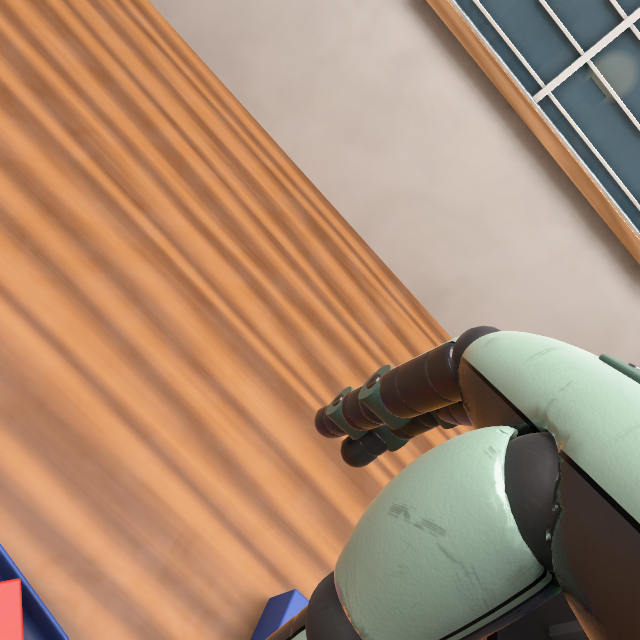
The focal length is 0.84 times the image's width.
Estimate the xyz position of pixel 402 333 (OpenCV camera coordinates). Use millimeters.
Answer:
(127, 21, 829)

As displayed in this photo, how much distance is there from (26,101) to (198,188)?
0.20m

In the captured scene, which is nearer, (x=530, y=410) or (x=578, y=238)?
(x=530, y=410)

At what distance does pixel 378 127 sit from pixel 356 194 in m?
0.28

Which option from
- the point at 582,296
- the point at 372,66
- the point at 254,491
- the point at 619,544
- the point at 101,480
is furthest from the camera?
the point at 582,296

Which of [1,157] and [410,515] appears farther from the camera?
[1,157]

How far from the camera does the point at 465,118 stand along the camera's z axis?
6.390 ft

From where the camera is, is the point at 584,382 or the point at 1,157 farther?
the point at 1,157

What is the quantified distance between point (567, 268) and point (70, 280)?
1.99 m

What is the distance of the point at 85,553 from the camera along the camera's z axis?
372mm

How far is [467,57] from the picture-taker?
6.080ft

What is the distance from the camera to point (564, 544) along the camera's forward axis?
0.06 meters

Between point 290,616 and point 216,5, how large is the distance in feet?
7.23

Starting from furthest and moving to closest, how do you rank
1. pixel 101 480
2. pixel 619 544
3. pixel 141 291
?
pixel 141 291 → pixel 101 480 → pixel 619 544

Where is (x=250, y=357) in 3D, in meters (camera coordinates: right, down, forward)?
(-0.075, 0.040, 0.579)

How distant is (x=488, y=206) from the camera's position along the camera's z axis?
2069mm

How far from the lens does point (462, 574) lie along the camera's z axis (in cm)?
7.2

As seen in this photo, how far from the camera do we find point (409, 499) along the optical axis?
0.08 metres

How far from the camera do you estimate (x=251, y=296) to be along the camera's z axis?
0.63 meters

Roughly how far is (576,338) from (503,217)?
59.6 cm

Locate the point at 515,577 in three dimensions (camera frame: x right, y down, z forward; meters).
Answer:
(0.025, 0.034, 0.070)

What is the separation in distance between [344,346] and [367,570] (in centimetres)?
62.8

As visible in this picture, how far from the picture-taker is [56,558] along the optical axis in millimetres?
359
